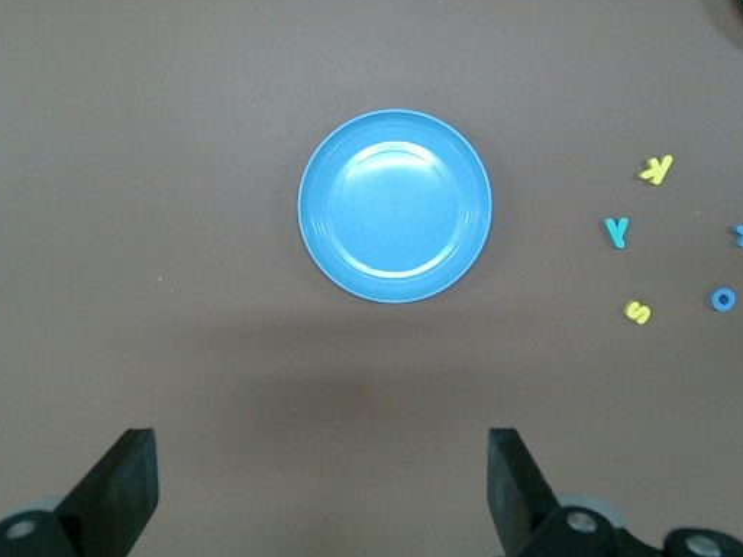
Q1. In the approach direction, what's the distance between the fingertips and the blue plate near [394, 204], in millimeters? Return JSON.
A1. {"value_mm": 431}

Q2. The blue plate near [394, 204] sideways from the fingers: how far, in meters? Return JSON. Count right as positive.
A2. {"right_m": 0.046}

